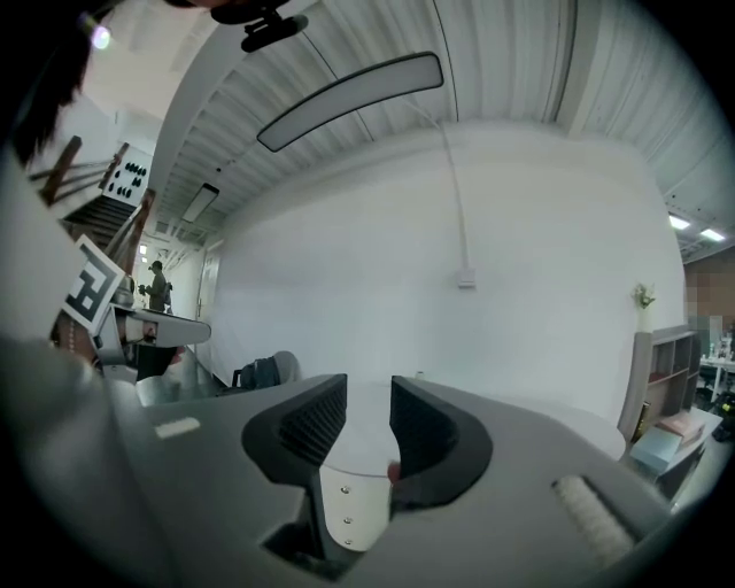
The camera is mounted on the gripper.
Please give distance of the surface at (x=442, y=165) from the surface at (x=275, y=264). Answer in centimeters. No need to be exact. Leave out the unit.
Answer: 152
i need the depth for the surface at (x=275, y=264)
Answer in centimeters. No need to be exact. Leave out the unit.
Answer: 143
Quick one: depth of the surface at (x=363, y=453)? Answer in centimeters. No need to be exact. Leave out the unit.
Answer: 88
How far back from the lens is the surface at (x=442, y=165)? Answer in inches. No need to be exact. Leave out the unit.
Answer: 36
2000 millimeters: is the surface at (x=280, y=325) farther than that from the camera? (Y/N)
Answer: N.
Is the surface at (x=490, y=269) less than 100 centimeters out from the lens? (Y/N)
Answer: Y.
